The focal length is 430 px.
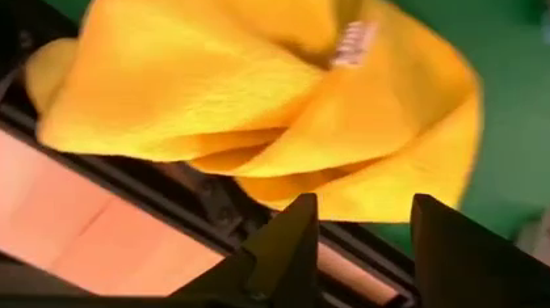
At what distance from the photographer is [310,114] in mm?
183

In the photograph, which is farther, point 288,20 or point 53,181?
point 53,181

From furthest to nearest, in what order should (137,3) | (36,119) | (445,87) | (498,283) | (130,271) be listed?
(130,271) > (36,119) > (445,87) > (137,3) > (498,283)

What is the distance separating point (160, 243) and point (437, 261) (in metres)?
0.28

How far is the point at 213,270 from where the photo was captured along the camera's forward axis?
2.68 inches

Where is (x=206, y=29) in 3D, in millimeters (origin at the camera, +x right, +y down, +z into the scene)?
(-27, -50, 172)

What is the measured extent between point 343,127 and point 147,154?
0.285 feet

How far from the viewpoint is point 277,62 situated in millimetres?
174

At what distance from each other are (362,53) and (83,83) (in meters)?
0.12

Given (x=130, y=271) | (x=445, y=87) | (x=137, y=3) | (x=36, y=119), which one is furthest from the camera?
(x=130, y=271)

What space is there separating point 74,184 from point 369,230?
0.21 meters

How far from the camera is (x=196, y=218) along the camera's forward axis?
278 millimetres

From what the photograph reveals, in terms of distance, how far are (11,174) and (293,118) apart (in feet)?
0.71

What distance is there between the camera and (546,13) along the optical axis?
0.734 feet

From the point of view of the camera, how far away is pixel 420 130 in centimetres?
20.3

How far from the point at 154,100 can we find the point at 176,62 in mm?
19

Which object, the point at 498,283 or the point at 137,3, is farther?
the point at 137,3

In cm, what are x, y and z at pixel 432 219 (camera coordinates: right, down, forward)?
(3.2, 1.3, 8.5)

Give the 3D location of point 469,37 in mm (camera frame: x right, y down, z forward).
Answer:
(115, -69, 238)

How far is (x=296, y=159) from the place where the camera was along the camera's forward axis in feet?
0.62

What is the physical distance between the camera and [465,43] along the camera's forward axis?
24.0 cm

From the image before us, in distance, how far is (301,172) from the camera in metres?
0.21
